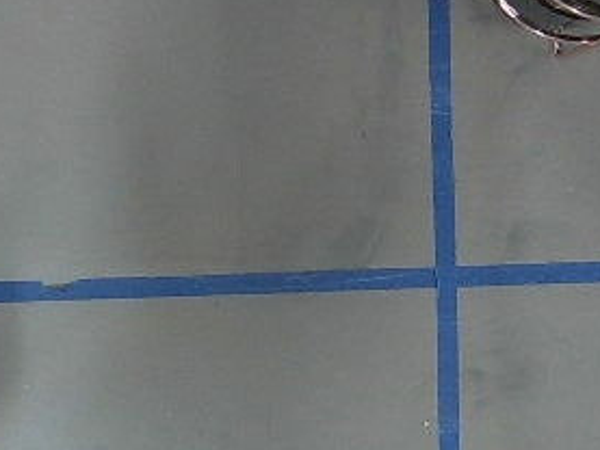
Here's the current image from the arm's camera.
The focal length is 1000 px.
What's the depth to point <551, 258>, in cm? Number only.
Answer: 46.6
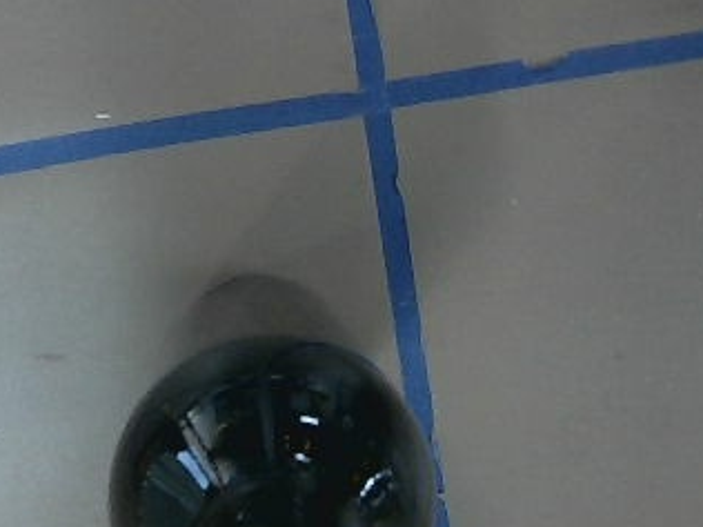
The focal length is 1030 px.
What's the depth to point <192, 316>, in cm? Number only.
Answer: 36.9
